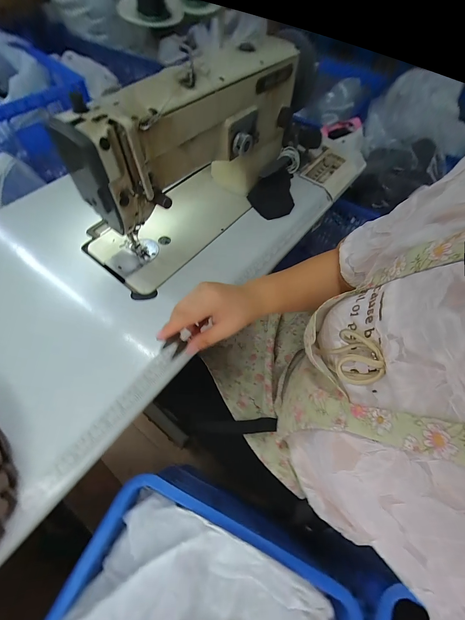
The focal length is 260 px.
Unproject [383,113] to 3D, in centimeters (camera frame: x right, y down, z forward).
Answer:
(48.5, -63.0, 83.5)

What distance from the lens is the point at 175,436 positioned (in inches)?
36.48

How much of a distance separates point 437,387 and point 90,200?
0.457m

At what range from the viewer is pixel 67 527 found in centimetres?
56.8

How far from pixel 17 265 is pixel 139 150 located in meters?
0.449

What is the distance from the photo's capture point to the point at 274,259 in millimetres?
535

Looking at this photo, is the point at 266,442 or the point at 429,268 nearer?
the point at 429,268

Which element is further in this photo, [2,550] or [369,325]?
[2,550]

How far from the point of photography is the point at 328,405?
0.265 meters

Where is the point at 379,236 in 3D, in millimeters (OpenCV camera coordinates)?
(174, -87, 307)

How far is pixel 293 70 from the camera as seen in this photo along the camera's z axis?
1.594ft

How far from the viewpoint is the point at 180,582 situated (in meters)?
0.397

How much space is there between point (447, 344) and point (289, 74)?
0.553 meters

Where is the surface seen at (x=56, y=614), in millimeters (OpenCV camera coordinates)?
(-252, 435, 372)

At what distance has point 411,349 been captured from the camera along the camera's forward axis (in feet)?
0.683

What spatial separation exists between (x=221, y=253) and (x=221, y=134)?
0.652 feet

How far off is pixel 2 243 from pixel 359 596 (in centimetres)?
95.4

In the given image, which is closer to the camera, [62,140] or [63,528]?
[62,140]

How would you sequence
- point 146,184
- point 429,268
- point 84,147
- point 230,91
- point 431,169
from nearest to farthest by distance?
1. point 429,268
2. point 84,147
3. point 146,184
4. point 230,91
5. point 431,169

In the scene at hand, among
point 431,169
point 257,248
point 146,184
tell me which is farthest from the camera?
point 431,169

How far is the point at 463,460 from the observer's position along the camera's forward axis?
16.2 centimetres

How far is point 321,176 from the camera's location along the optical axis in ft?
2.154

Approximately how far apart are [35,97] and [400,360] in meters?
1.126
